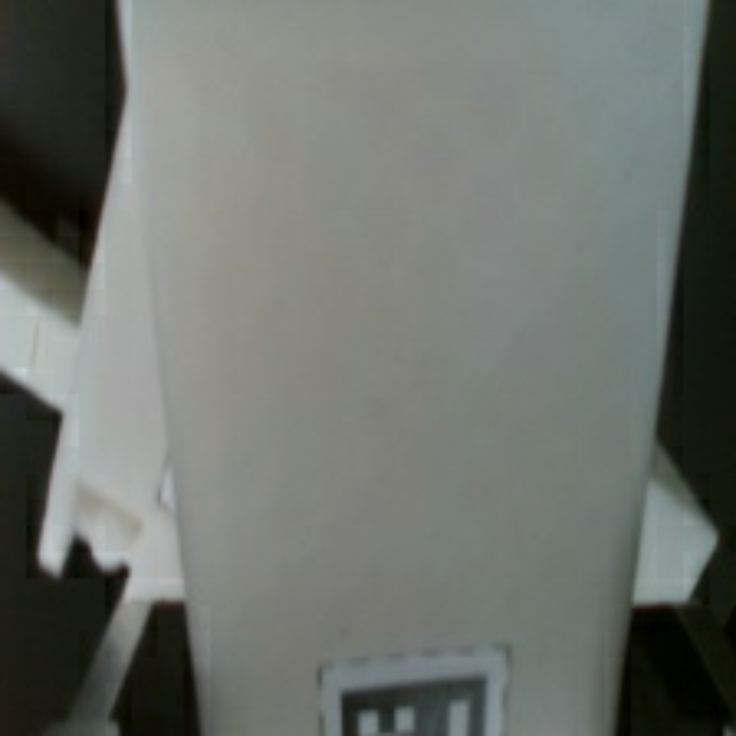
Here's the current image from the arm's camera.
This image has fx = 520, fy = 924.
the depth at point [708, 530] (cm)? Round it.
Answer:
10 centimetres
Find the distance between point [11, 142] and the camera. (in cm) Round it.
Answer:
20 centimetres
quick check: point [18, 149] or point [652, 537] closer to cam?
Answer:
point [652, 537]
